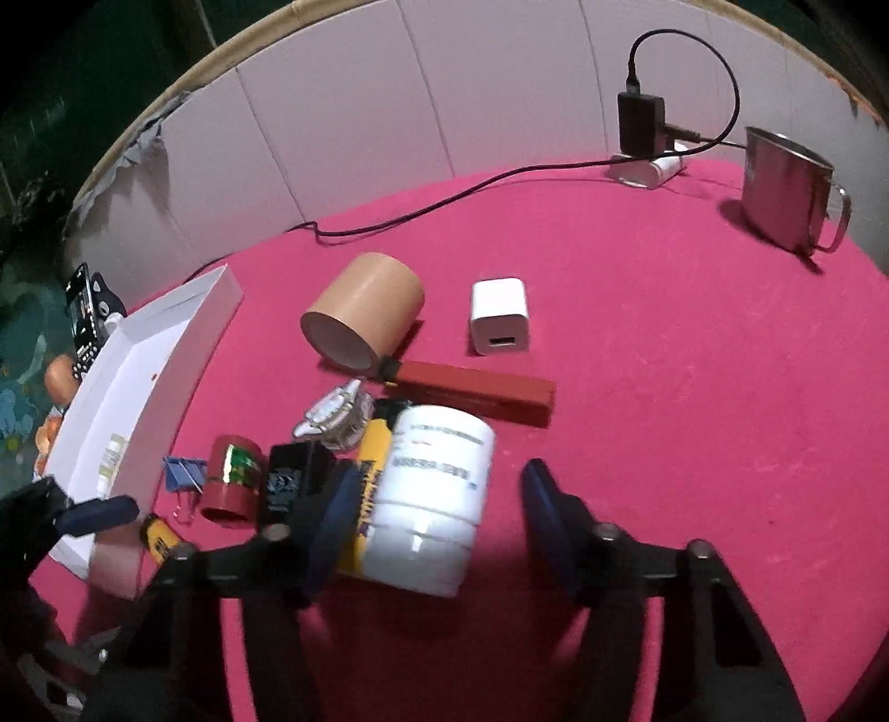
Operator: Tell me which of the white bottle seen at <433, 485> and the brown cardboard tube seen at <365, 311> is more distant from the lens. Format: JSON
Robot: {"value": "brown cardboard tube"}
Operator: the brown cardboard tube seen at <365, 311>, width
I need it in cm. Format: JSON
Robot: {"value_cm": 4.6}
